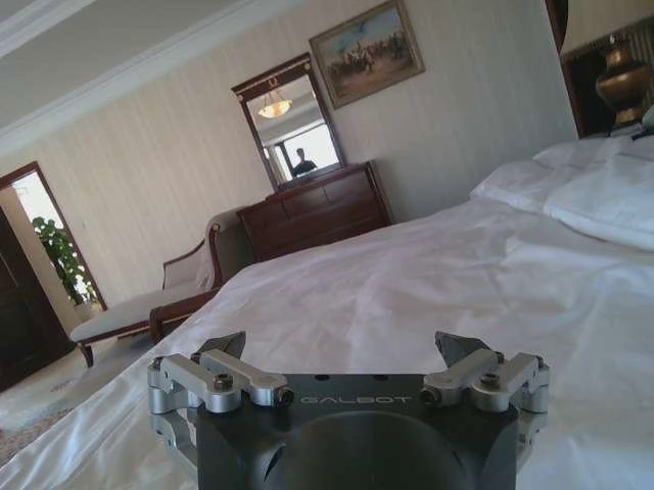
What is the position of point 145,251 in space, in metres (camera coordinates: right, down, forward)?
(-1.841, 0.034, 4.160)

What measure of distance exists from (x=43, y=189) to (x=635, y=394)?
526.3 centimetres

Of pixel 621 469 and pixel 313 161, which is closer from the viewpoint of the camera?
pixel 621 469

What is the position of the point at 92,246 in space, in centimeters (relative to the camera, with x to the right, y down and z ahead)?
(-247.5, -2.0, 428.5)

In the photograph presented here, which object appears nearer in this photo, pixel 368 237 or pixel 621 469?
pixel 621 469

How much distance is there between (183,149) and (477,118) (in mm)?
2649

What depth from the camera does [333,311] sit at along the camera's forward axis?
0.832 metres

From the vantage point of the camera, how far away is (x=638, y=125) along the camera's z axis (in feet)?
5.840

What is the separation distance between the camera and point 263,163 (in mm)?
3678

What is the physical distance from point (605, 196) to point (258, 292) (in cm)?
91.1

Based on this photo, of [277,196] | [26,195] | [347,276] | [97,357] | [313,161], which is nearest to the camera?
[347,276]

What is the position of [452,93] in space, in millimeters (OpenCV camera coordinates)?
(1051, -1255, 3215)

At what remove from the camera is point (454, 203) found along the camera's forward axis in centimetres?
340.6

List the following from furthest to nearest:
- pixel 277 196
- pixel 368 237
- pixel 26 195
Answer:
pixel 26 195 → pixel 277 196 → pixel 368 237

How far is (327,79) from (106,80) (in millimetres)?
2146

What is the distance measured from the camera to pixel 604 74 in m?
1.940

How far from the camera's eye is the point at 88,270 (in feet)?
14.333

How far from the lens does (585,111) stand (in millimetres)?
2953

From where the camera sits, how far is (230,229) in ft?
10.989

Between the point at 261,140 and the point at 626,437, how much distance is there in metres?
3.535

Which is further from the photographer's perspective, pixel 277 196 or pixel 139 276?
pixel 139 276

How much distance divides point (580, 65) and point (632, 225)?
2969 millimetres

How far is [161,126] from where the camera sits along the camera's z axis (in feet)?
12.442
